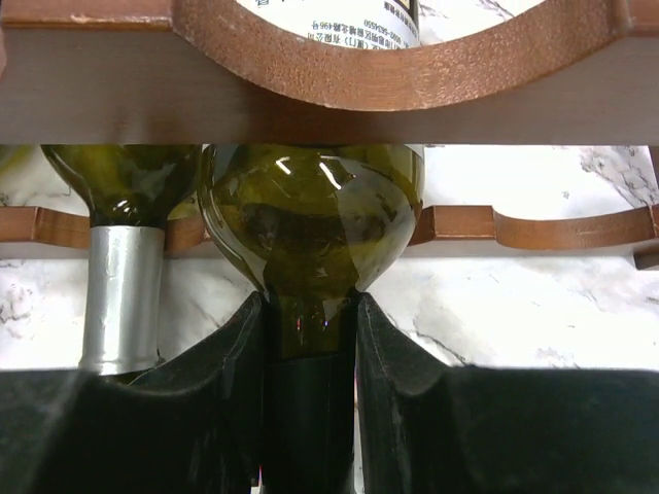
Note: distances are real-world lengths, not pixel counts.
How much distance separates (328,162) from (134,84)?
0.157 ft

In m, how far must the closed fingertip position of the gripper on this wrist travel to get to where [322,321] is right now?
0.031

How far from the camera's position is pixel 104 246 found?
0.159 metres

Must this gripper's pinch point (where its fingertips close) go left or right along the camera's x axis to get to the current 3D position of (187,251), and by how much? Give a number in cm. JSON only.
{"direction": "left", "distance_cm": 6.0}

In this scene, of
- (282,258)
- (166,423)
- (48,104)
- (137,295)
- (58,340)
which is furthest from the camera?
(58,340)

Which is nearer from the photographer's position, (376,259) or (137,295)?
(376,259)

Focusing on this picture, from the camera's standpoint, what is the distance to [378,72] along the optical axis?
0.271 feet

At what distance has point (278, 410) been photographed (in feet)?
0.367

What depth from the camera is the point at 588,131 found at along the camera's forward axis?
0.094 m

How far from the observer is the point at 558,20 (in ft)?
0.226

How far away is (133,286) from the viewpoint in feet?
0.531

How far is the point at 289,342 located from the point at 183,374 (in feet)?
0.138

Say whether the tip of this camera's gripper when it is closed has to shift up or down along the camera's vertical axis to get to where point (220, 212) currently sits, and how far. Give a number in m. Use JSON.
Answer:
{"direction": "up", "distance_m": 0.030}

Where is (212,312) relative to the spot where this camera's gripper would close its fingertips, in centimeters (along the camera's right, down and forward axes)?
(-5.3, 1.1, 4.9)

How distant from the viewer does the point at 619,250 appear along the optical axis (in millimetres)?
195

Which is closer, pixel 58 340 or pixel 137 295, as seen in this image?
pixel 137 295

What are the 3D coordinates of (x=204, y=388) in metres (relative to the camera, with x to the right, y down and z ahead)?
(-0.022, 0.024, 0.068)

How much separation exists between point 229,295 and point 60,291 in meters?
0.084

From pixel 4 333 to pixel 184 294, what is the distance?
0.288 ft

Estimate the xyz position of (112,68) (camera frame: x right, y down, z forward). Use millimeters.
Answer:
(-38, -31, 68)

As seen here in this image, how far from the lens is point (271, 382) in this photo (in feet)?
0.378

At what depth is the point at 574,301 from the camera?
0.204 metres

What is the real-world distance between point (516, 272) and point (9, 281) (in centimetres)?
25.7

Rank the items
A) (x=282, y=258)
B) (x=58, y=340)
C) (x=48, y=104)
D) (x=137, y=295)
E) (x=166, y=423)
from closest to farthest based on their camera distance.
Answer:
(x=166, y=423), (x=48, y=104), (x=282, y=258), (x=137, y=295), (x=58, y=340)

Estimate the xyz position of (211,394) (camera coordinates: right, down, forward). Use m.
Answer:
(-0.022, 0.026, 0.071)

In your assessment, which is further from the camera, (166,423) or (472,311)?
(472,311)
